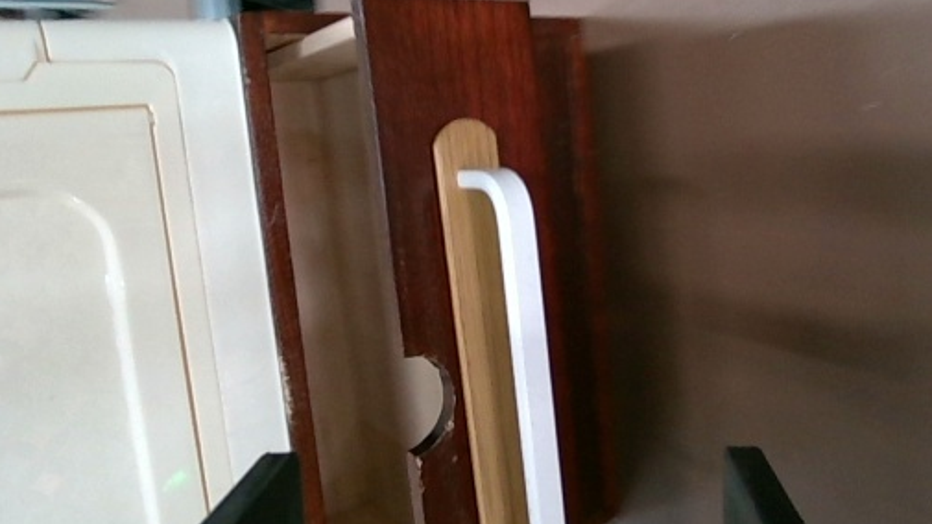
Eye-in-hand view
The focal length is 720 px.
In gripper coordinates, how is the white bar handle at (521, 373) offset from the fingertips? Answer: left 0.002m; down 0.034m; forward 0.108m
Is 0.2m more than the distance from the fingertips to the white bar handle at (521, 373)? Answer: yes
